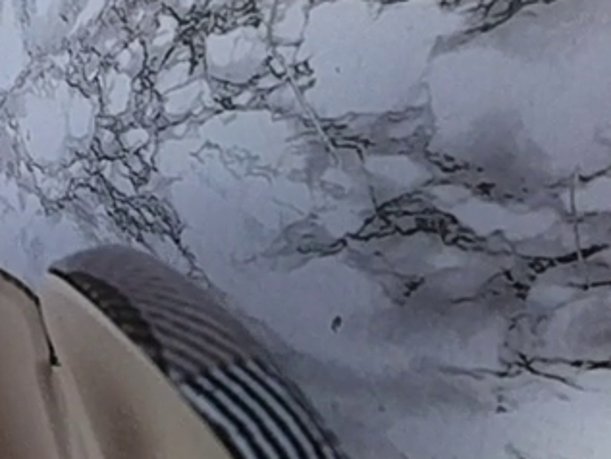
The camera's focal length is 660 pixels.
What's the range from the camera to point <440, 367> in centimeters? Roughly is fine.
18
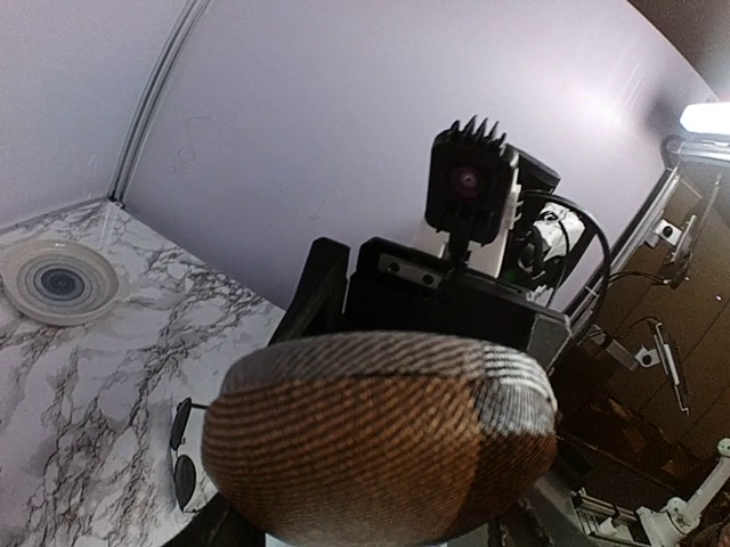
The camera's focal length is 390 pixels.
What's the range from the camera to point <508, 91> in centimeters? Roughly is fine.
63
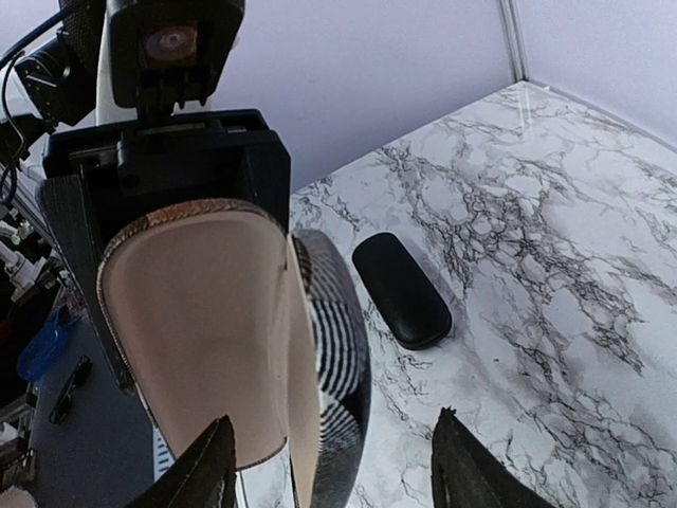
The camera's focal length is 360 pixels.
What's the range from the camera to point <214, 344> in centimeters? Roughly is fine.
10
